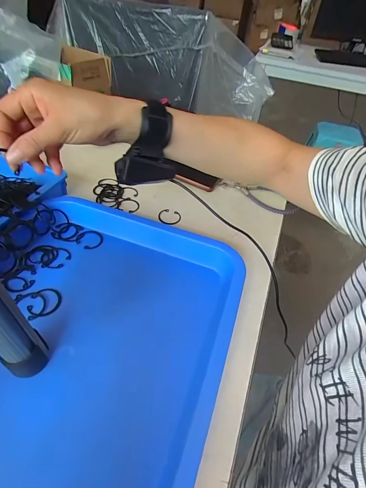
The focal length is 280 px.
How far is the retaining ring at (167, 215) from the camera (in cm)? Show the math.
Opposite edges: (157, 216), (181, 216)
True span ~ 3.8 cm
Apparent span = 181 - 157 = 24 px
Distance from the camera = focal length * true span / apparent span = 280 * 3.8 / 24 = 44.3 cm
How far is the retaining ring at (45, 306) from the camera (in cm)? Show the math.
Opposite edges: (27, 306), (60, 305)
True span ~ 3.8 cm
Apparent span = sqrt((60 - 27)**2 + (306 - 305)**2) = 33 px
Distance from the camera = focal length * true span / apparent span = 280 * 3.8 / 33 = 32.2 cm
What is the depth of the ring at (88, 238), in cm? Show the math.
Opposite edges: (77, 239), (103, 239)
True span ~ 3.7 cm
Apparent span = 103 - 77 = 26 px
Distance from the camera = focal length * true span / apparent span = 280 * 3.7 / 26 = 39.8 cm
